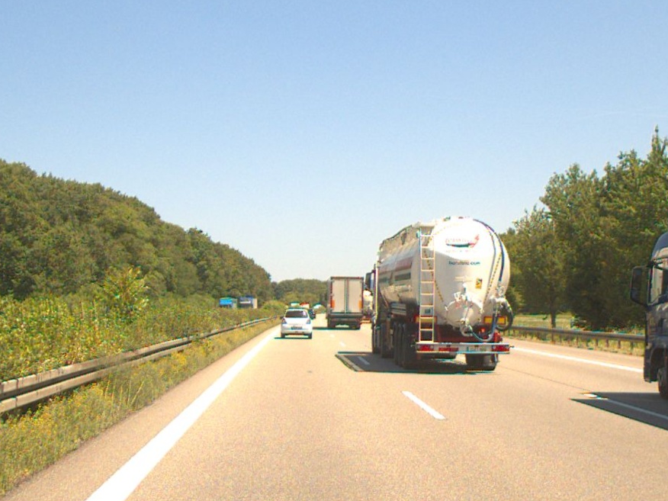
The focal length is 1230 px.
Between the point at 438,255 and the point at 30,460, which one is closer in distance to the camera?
the point at 30,460

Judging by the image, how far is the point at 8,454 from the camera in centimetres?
1104

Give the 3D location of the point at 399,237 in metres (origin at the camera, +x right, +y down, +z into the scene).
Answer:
(1.96, -0.37, 37.11)

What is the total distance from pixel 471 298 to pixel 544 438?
47.9 feet

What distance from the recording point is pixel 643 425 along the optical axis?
1659 cm

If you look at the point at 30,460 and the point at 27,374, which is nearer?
the point at 30,460

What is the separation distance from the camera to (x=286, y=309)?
64.2m

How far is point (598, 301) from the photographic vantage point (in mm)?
78416

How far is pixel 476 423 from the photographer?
16717 millimetres

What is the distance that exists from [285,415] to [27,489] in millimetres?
7690

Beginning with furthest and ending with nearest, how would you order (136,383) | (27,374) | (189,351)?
1. (189,351)
2. (136,383)
3. (27,374)

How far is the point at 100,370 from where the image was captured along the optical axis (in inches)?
741

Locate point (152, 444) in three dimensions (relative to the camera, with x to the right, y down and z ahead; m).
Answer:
(-2.04, 2.08, 13.75)

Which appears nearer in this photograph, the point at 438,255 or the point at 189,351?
the point at 438,255

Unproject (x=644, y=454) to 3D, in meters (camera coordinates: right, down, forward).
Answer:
(3.37, 2.11, 13.33)

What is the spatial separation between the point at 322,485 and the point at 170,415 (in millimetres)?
7031

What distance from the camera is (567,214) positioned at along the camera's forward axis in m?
79.3

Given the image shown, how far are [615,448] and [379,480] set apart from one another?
384 cm

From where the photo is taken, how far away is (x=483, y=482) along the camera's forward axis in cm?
1090

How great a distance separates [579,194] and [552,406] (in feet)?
199

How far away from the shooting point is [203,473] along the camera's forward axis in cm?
1135

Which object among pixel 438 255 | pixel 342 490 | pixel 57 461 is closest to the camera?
pixel 342 490

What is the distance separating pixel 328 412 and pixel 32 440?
695 centimetres
